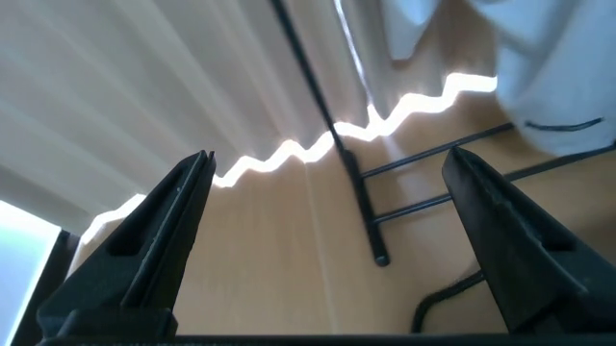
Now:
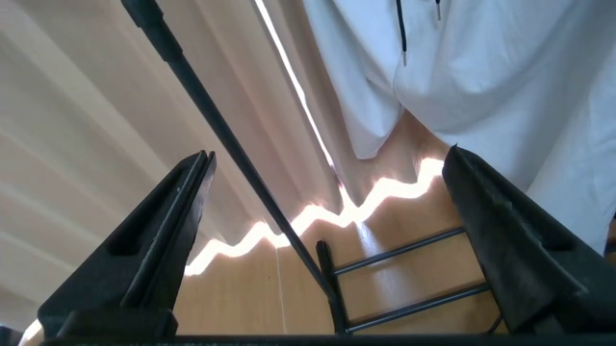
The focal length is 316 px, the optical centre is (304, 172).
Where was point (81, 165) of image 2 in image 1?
[128, 71]
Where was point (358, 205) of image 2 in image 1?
[384, 118]
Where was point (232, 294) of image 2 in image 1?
[265, 202]
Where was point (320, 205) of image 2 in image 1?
[348, 121]
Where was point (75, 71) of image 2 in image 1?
out of view
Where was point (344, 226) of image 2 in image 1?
[370, 140]
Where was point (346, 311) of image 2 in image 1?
[373, 206]
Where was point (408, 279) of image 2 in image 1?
[431, 180]
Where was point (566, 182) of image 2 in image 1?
[601, 18]
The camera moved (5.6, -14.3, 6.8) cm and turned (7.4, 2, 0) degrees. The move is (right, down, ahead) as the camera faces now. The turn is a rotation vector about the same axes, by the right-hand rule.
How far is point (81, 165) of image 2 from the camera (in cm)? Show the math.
In image 1: (128, 71)
Lens distortion: small
Corrected for the turn = (128, 71) rotated by (-7.4, -2, 0) degrees = (119, 113)
Disparity in y = 113 - 165 = -52 px
Pixels from centre = 113 - 172 = -59 px
Depth = (focal length * move down - pixels from centre * move ahead) / disparity = (316 * (-14.3) - (-59) * 6.8) / (-52) = (-4518.8 - (-401.2)) / (-52) = -4117.6 / (-52) = 79.2 cm
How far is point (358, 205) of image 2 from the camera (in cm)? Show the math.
In image 1: (384, 118)
Lens distortion: small
Corrected for the turn = (384, 118) rotated by (-7.4, -2, 0) degrees = (371, 160)
Disparity in y = 160 - 205 = -45 px
Pixels from centre = 160 - 172 = -12 px
Depth = (focal length * move down - pixels from centre * move ahead) / disparity = (316 * (-14.3) - (-12) * 6.8) / (-45) = (-4518.8 - (-81.6)) / (-45) = -4437.2 / (-45) = 98.6 cm
